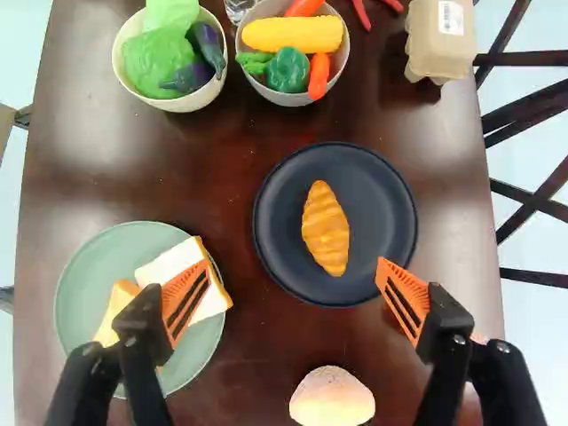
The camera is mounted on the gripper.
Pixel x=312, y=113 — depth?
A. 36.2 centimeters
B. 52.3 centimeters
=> A.
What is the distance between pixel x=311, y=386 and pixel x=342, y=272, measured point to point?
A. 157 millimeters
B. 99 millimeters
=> A.
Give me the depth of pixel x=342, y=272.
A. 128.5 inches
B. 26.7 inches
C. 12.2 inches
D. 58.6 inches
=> C.
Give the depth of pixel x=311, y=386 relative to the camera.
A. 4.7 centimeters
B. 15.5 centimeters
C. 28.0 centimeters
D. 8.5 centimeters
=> C.
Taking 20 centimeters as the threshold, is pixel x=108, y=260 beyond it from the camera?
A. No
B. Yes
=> B.
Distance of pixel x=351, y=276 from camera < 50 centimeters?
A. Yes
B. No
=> A.
